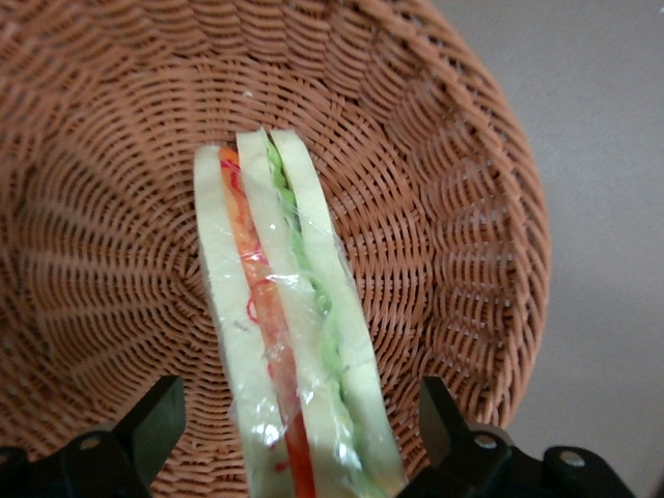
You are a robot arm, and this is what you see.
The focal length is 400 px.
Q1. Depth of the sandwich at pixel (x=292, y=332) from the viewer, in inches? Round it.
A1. It's 5 inches away.

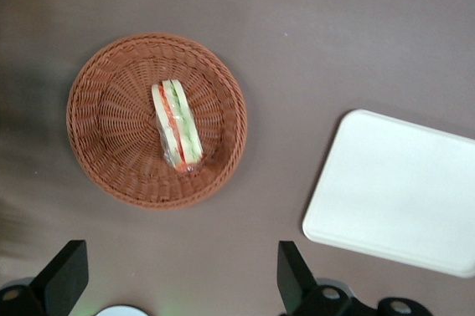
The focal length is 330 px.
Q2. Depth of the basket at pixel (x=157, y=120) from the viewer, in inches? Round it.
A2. It's 20 inches away.

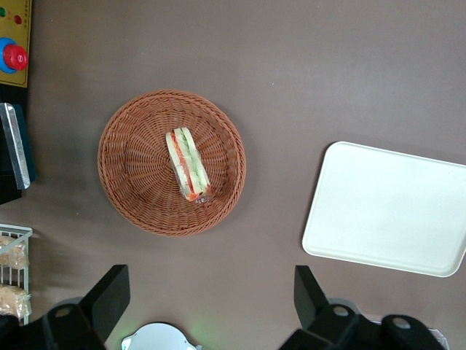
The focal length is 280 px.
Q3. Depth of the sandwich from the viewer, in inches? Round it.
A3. It's 20 inches away.

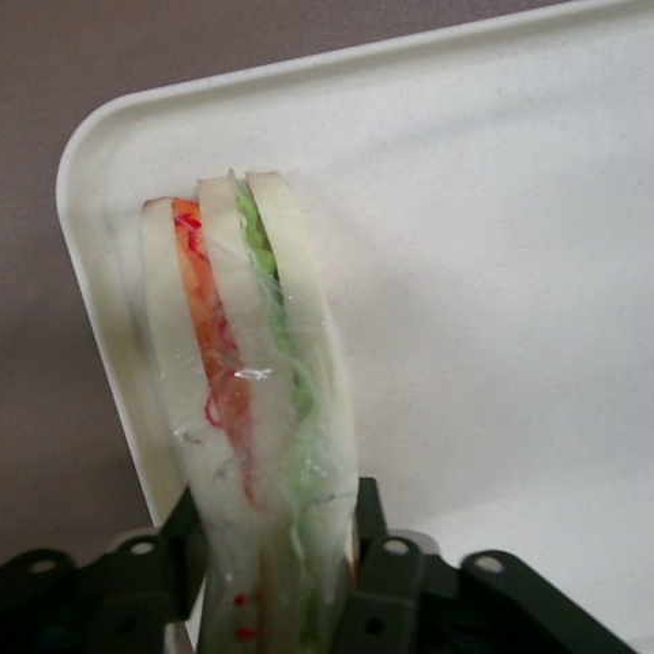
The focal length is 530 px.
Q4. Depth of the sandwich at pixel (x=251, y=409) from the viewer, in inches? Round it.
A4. It's 5 inches away.

